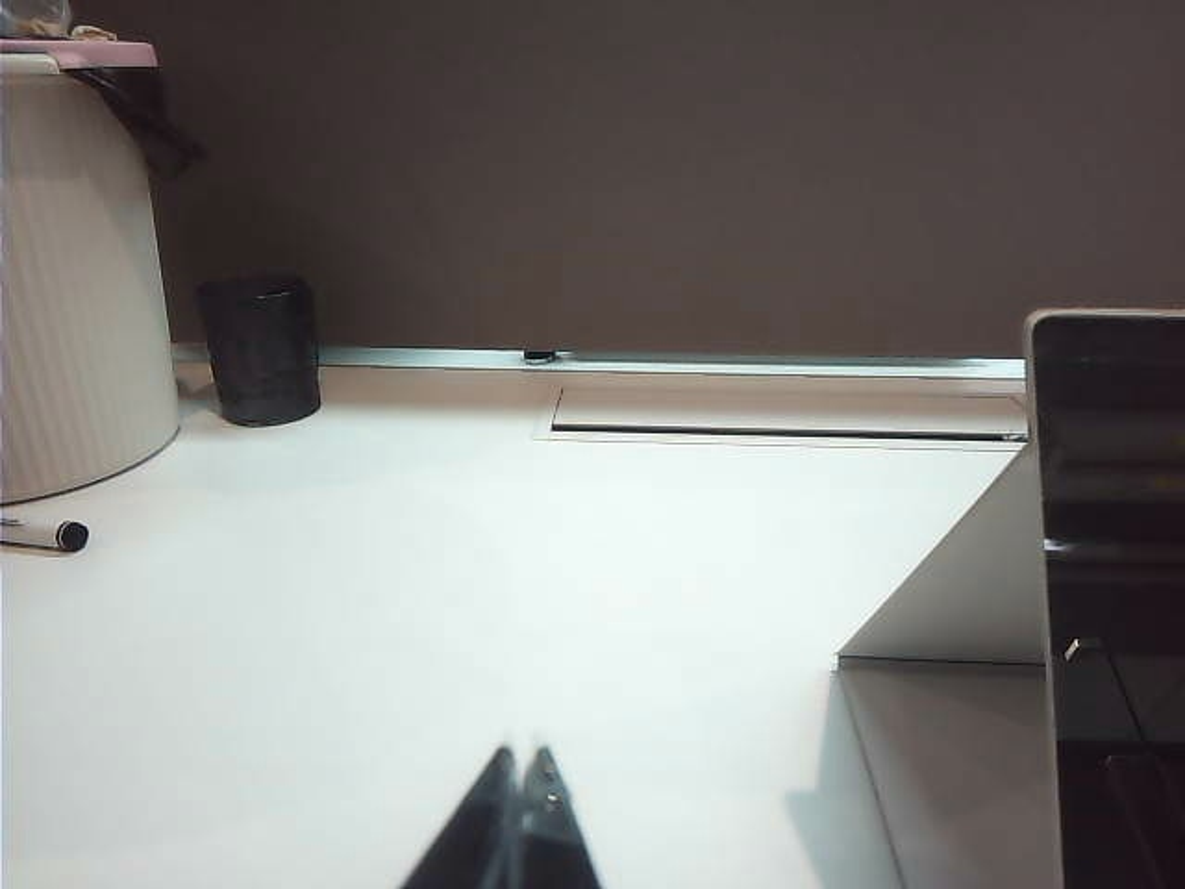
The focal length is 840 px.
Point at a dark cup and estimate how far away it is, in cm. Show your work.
Position in the image: (260, 350)
Endpoints: (252, 277), (270, 424)
Size in pixels = √((270 - 252)² + (424 - 277)²) = 148 px
Actual size ≈ 11.1 cm
Distance = focal length × actual size / size in pixels = 840 × 11.1 / 148 = 63.0 cm
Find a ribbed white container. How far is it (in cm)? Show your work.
Position in the image: (74, 280)
Endpoints: (89, 43), (89, 484)
Size in pixels = 484 - 43 = 441 px
Actual size ≈ 26.7 cm
Distance = focal length × actual size / size in pixels = 840 × 26.7 / 441 = 50.9 cm
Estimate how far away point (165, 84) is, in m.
0.66
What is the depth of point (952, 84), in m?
0.63
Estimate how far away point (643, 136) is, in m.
0.66
